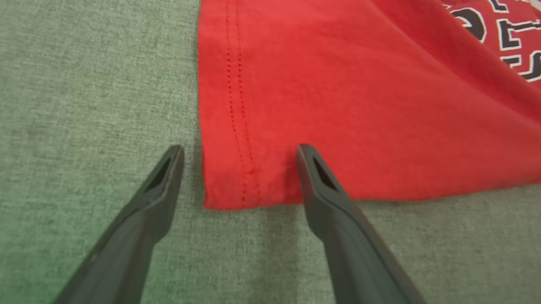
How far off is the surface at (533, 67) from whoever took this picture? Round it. Approx. 21 cm.
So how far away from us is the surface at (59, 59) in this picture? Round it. Approx. 9 cm.
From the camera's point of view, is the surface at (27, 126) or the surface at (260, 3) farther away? The surface at (260, 3).
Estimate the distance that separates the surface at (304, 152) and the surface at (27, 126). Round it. Approx. 9 cm.
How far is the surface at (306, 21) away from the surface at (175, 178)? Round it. Approx. 11 cm.
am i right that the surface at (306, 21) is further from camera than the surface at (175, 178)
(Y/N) Y.
